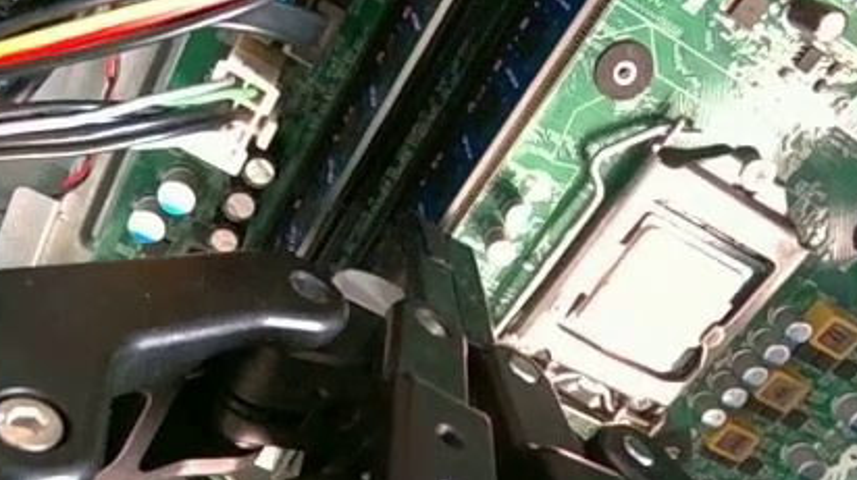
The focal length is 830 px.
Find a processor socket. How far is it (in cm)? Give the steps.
Position in the image: (656, 283)
Endpoints: (575, 371), (739, 191)
Apparent span = sqrt((739 - 575)**2 + (371 - 191)**2) = 244 px
Actual span ~ 5.5 cm
Distance = focal length * actual span / apparent span = 830 * 5.5 / 244 = 18.7 cm
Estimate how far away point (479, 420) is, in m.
0.104
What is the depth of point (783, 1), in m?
0.158
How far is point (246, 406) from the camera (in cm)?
11.4
